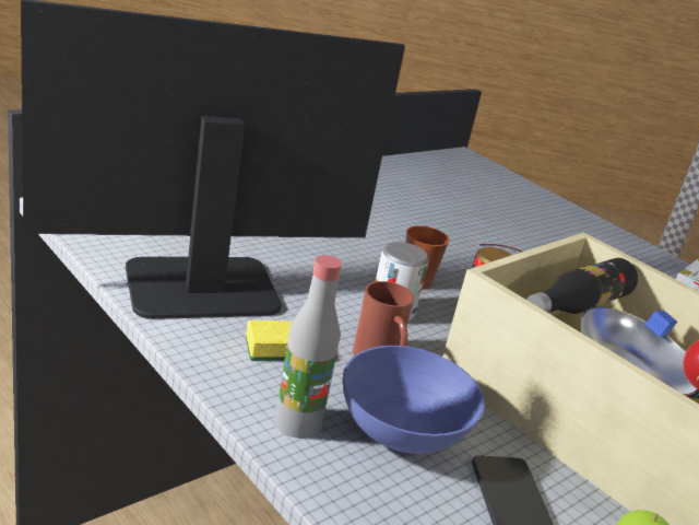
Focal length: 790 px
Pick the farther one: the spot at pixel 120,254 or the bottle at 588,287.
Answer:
the spot at pixel 120,254
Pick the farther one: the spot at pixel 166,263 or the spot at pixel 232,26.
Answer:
the spot at pixel 166,263
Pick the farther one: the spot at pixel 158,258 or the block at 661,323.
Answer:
the spot at pixel 158,258
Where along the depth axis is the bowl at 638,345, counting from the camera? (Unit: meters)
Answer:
1.124 meters
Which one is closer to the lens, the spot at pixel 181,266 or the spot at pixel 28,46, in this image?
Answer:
the spot at pixel 28,46
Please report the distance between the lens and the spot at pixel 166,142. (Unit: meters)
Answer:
1.098 meters
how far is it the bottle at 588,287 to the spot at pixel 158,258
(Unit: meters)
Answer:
0.663 meters
